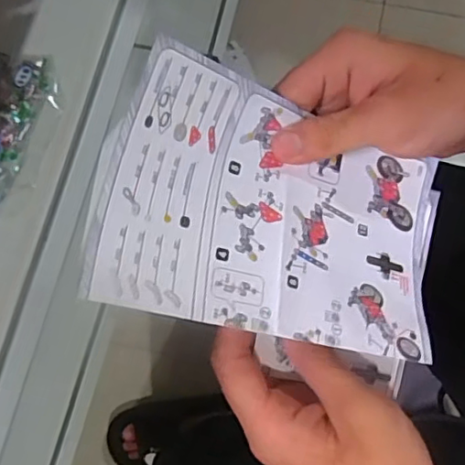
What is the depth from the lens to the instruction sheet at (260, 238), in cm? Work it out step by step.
Opposite edges: (88, 210), (430, 340)
True span across the line of sight ≈ 17.0 cm
Apparent span = sqrt((430 - 88)^2 + (340 - 210)^2) = 366 px
Focal length ≈ 580 px
Depth = focal length * true span / apparent span = 580 * 17.0 / 366 = 26.9 cm
